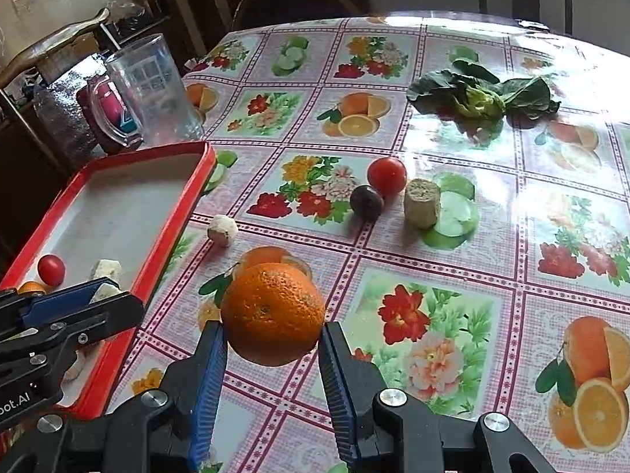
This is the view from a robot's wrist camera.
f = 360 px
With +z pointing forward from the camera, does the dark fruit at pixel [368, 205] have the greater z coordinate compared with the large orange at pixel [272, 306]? yes
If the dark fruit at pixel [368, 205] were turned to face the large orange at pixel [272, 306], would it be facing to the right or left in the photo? left
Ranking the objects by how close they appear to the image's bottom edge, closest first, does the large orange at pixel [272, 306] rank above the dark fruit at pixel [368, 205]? yes
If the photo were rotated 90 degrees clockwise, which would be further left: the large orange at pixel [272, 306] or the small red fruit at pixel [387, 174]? the large orange
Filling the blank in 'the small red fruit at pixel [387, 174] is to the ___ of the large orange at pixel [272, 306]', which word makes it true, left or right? right
